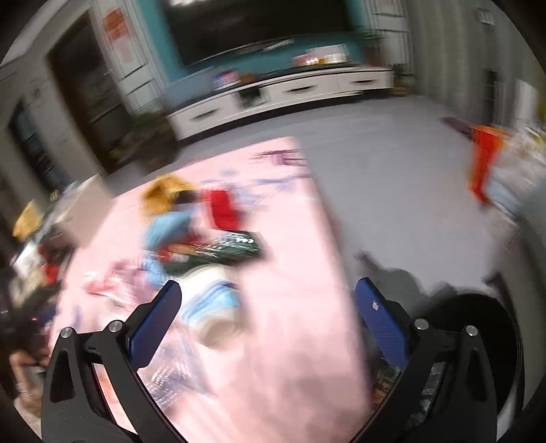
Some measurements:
[request] Could you figure out which of the point at (283, 350) and the point at (254, 205) is farther away?
A: the point at (254, 205)
B: the point at (283, 350)
[reply] A: the point at (254, 205)
[request] Could you figure out which of the point at (335, 107) and the point at (285, 146) is farther away?
A: the point at (285, 146)
B: the point at (335, 107)
[reply] B: the point at (335, 107)
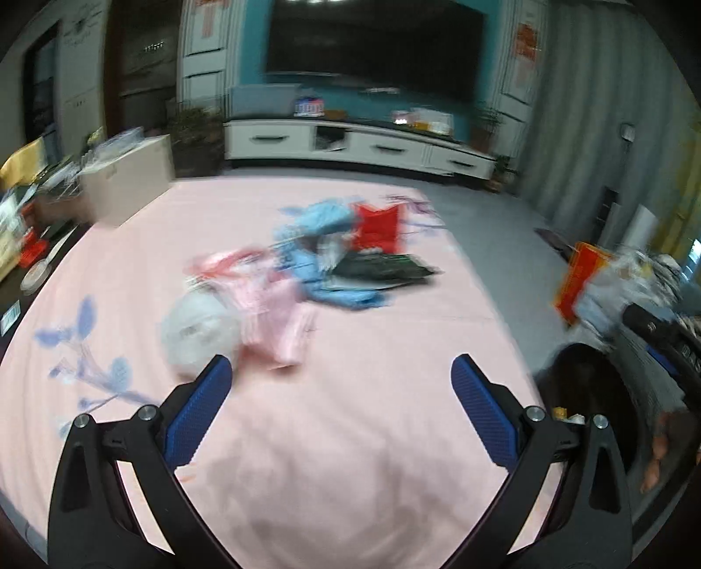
[request] Could you figure out which of the point at (300, 266) and the point at (435, 60) is farther away?
A: the point at (300, 266)
B: the point at (435, 60)
[reply] B: the point at (435, 60)
[request] Could you figure out which of the point at (434, 180) and the point at (237, 191) is farther away?
A: the point at (434, 180)
B: the point at (237, 191)
[reply] A: the point at (434, 180)
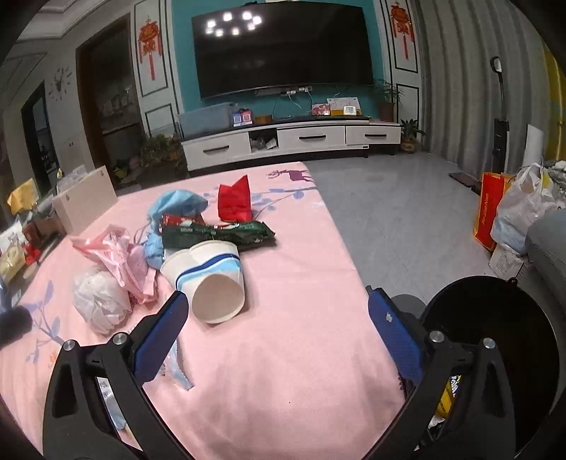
[request] Could you figure out which of the point at (134, 170) and the point at (330, 79) is farther away?
A: the point at (134, 170)
B: the point at (330, 79)
[reply] A: the point at (134, 170)
[request] Could you figure out which of the point at (200, 188) and the point at (131, 290) is farther away?
A: the point at (131, 290)
B: the point at (200, 188)
[reply] B: the point at (200, 188)
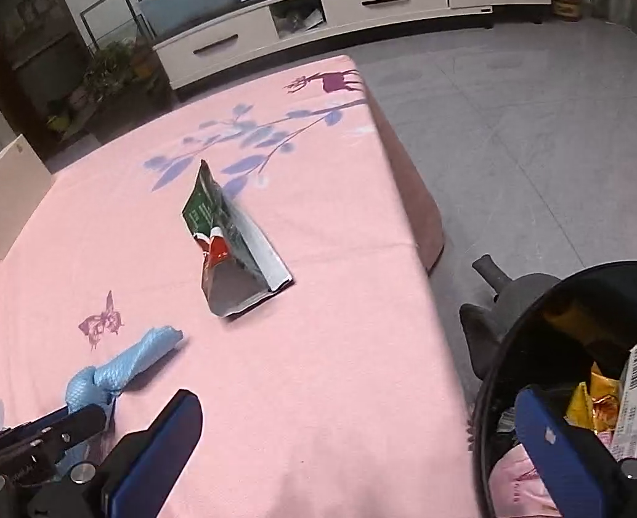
[request] Could you figure out which of the point at (461, 499) and the point at (580, 286) is farther away?
A: the point at (580, 286)
B: the point at (461, 499)
[reply] A: the point at (580, 286)
[request] Could you figure out which of the point at (127, 292) and the point at (111, 168) is farther away?
A: the point at (111, 168)
B: the point at (127, 292)
[reply] A: the point at (111, 168)
